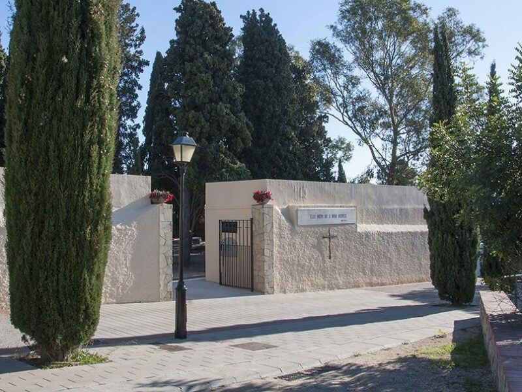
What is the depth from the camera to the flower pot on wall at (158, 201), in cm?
1346.1
